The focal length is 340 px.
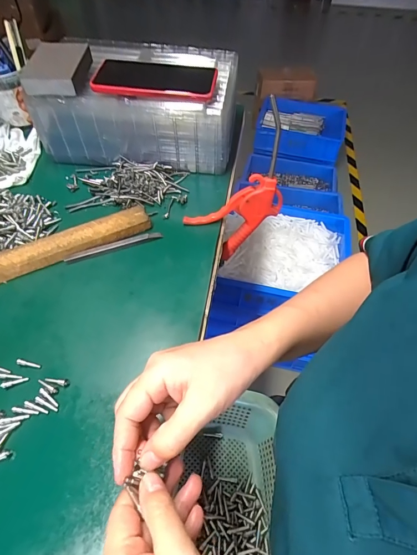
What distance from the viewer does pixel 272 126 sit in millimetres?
1508

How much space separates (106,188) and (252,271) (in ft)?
1.42

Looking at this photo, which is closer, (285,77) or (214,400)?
(214,400)

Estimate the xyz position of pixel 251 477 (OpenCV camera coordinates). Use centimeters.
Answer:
(5.1, 23.7, 40.7)

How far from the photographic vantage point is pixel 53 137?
0.48 meters

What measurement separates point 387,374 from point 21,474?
0.976 feet

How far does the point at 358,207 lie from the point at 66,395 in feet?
4.98

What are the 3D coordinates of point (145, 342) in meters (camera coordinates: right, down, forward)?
(-0.066, 0.068, 0.362)

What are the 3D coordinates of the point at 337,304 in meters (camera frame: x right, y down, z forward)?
(0.117, 0.025, 0.312)

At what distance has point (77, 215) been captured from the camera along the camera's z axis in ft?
1.54

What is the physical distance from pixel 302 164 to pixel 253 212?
3.994 feet

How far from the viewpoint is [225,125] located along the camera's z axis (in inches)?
17.91

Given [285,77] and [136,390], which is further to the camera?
[285,77]

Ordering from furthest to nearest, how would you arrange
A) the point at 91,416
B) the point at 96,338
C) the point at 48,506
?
1. the point at 96,338
2. the point at 91,416
3. the point at 48,506

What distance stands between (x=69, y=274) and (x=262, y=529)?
0.36 meters

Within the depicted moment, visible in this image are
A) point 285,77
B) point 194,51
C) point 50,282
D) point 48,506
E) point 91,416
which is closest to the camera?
point 48,506

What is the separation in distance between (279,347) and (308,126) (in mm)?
1574

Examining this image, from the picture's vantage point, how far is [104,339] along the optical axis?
363 mm

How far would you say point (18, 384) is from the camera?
0.33m

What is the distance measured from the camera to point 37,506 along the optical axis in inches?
10.89

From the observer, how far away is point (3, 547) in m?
0.26

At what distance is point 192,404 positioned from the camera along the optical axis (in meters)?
0.23

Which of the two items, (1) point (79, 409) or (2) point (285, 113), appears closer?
(1) point (79, 409)
